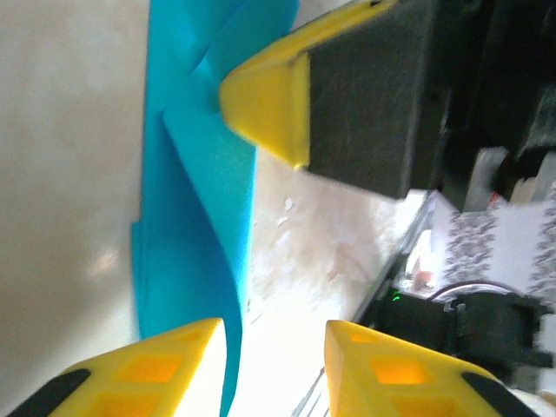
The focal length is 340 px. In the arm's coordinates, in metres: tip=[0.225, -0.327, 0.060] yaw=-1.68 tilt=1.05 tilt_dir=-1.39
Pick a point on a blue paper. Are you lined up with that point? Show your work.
Blue paper: pixel (192, 234)
Spot straight below the gripper: (169, 300)
Error right in the image ≈ 0.010 m
Error up in the image ≈ 0.021 m
Image right, in the arm's axes = (cos(yaw), sin(yaw)) = (cos(-1.68), sin(-1.68)) = (-0.109, -0.994)
Image up, in the arm's axes = (-sin(yaw), cos(yaw)) = (0.994, -0.109)
Move = error right × image right + error up × image up = 0.010 × (-0.109, -0.994) + 0.021 × (0.994, -0.109) = (0.020, -0.012) m
New position = tip + move = (0.225, -0.327) + (0.020, -0.012) = (0.245, -0.339) m
Length of the move = √(0.020² + (-0.012)²) = 0.023 m
Lined up (within 0.02 m)? 0.023 ≥ 0.02, so no
